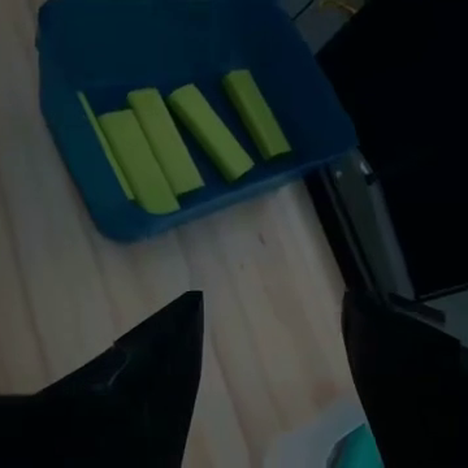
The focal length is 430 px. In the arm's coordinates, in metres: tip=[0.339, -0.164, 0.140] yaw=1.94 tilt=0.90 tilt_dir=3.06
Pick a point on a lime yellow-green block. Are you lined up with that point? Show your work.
Lime yellow-green block: at (191, 108)
Where the gripper would land if lowered straight down: (119, 370)
Offset right in the image ≈ 0.026 m
Offset up in the image ≈ 0.176 m
Image right, in the arm's axes = (cos(yaw), sin(yaw)) = (cos(1.94), sin(1.94)) = (-0.361, 0.933)
Image up, in the arm's axes = (-sin(yaw), cos(yaw)) = (-0.933, -0.361)
Move = offset right × image right + offset up × image up = 0.026 × (-0.361, 0.933) + 0.176 × (-0.933, -0.361) = (-0.174, -0.039) m
New position = tip + move = (0.339, -0.164) + (-0.174, -0.039) = (0.165, -0.203) m
Distance to move = √((-0.174)² + (-0.039)²) = 0.178 m
Lined up (within 0.02 m)? 0.178 ≥ 0.02, so no
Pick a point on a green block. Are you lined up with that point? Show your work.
Green block: at (147, 104)
Where the gripper would land if lowered straight down: (119, 370)
Offset right in the image ≈ -0.006 m (measured in the arm's xy plane; from this camera angle, the point appears right of the landing spot)
Offset up in the image ≈ 0.165 m
Image right, in the arm's axes = (cos(yaw), sin(yaw)) = (cos(1.94), sin(1.94)) = (-0.361, 0.933)
Image up, in the arm's axes = (-sin(yaw), cos(yaw)) = (-0.933, -0.361)
Move = offset right × image right + offset up × image up = -0.006 × (-0.361, 0.933) + 0.165 × (-0.933, -0.361) = (-0.152, -0.065) m
New position = tip + move = (0.339, -0.164) + (-0.152, -0.065) = (0.187, -0.229) m
Distance to move = √((-0.152)² + (-0.065)²) = 0.165 m
Lined up (within 0.02 m)? 0.165 ≥ 0.02, so no
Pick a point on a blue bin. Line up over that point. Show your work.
Blue bin: at (118, 46)
Where the gripper would land if lowered straight down: (119, 370)
Offset right in the image ≈ -0.034 m
Offset up in the image ≈ 0.179 m
Image right, in the arm's axes = (cos(yaw), sin(yaw)) = (cos(1.94), sin(1.94)) = (-0.361, 0.933)
Image up, in the arm's axes = (-sin(yaw), cos(yaw)) = (-0.933, -0.361)
Move = offset right × image right + offset up × image up = -0.034 × (-0.361, 0.933) + 0.179 × (-0.933, -0.361) = (-0.155, -0.096) m
New position = tip + move = (0.339, -0.164) + (-0.155, -0.096) = (0.184, -0.260) m
Distance to move = √((-0.155)² + (-0.096)²) = 0.182 m
Lined up already (within 0.02 m)? 0.182 ≥ 0.02, so no
